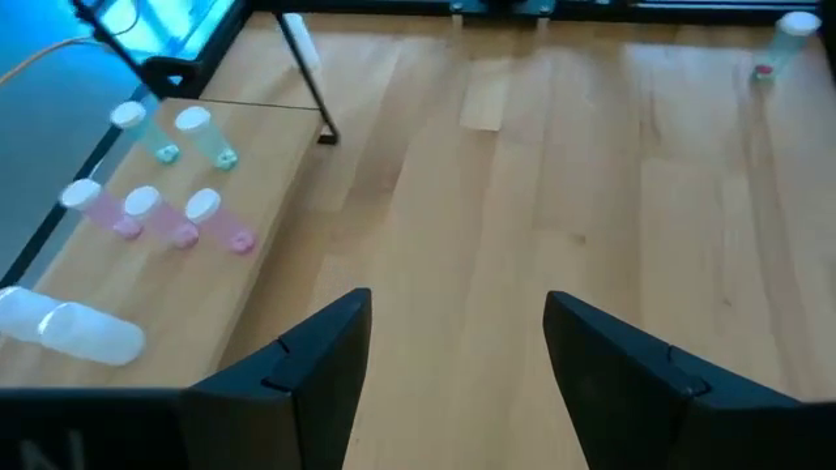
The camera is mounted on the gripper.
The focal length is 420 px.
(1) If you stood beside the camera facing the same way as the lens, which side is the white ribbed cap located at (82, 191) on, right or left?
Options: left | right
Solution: left
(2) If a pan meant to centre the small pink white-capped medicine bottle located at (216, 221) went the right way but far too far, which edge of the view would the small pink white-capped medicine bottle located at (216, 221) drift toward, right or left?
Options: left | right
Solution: right
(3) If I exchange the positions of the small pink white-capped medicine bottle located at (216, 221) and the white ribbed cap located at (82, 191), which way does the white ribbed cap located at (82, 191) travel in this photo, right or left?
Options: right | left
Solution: right
